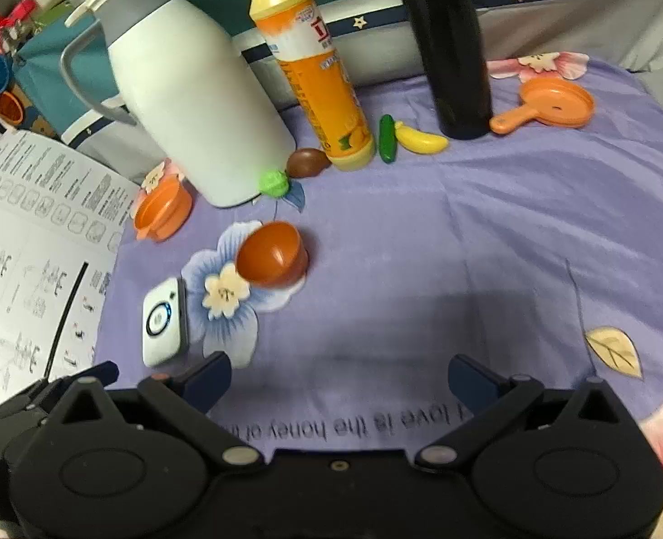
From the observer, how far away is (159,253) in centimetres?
41.5

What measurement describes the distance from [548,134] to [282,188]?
0.287 m

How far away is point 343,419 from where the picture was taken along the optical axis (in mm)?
222

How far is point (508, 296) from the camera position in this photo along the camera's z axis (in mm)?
219

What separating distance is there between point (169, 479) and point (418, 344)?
8.13 inches

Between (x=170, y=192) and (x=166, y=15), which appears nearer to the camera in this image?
(x=166, y=15)

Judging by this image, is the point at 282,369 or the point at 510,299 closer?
the point at 510,299

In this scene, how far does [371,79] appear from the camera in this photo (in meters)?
0.379

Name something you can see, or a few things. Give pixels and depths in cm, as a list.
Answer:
- orange toy pan [552, 102]: 28.3 cm

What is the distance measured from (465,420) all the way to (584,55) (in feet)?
1.494

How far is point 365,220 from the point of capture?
1.003ft

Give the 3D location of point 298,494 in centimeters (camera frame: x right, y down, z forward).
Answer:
(-0.6, 3.6, 4.6)

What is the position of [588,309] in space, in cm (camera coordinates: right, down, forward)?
(18.1, 2.7, 18.7)

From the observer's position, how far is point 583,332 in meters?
0.182

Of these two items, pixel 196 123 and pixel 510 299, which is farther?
pixel 196 123

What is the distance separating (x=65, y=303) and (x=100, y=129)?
1.057 ft

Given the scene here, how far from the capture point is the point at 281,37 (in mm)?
224

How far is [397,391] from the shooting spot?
0.218m
